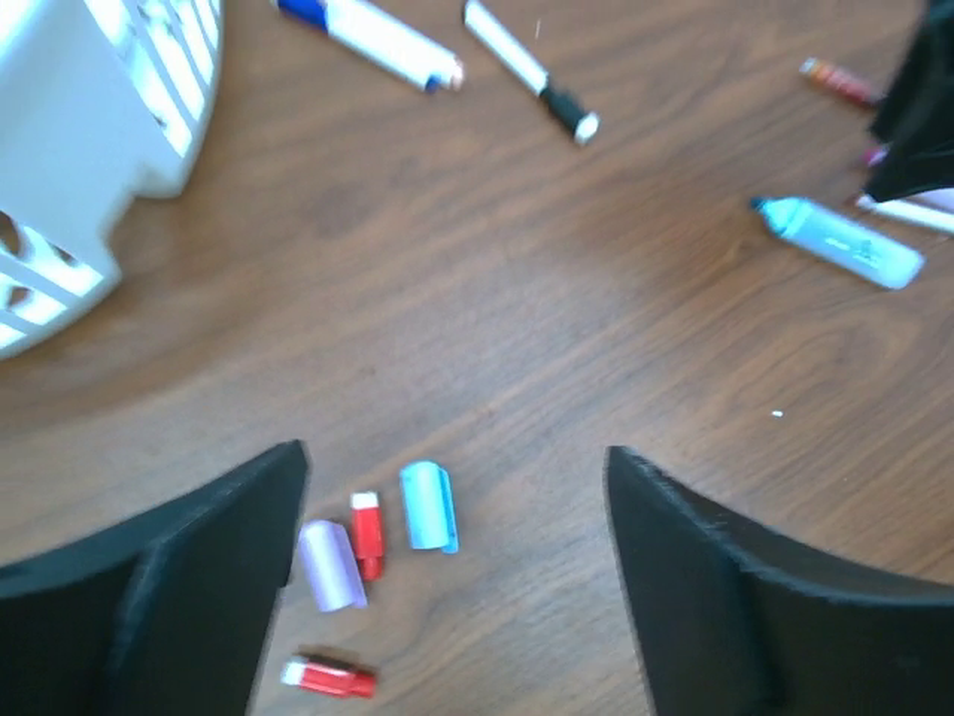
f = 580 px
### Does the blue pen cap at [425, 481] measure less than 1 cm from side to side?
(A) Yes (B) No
B

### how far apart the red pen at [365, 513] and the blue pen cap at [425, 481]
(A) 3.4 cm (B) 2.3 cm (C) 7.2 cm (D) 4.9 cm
A

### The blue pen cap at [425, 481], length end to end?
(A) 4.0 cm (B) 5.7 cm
A

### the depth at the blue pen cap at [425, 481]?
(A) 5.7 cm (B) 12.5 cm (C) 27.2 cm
C

